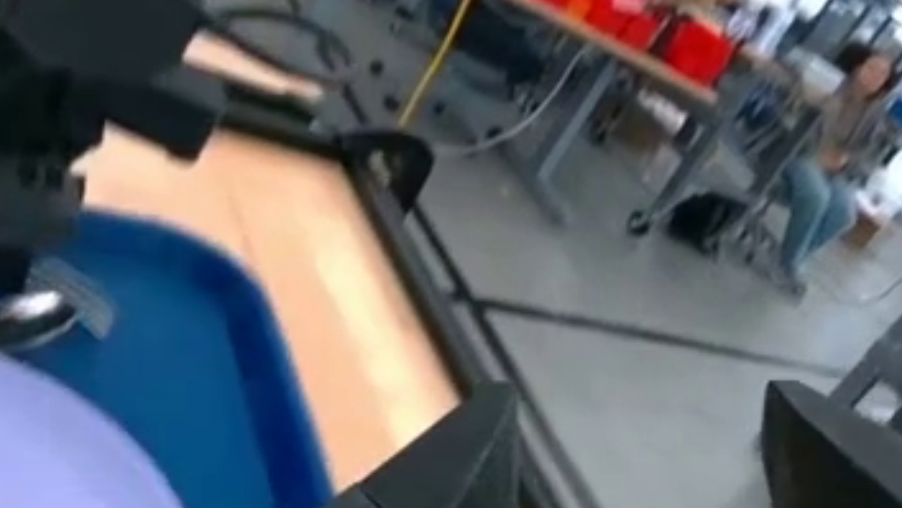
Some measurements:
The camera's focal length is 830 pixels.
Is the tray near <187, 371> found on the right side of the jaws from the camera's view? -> No.
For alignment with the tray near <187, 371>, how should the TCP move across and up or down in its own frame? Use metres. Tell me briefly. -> Shift 0.203 meters left and 0.142 meters down.
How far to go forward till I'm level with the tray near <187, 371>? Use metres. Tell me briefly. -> The tray near <187, 371> is 0.284 meters ahead.
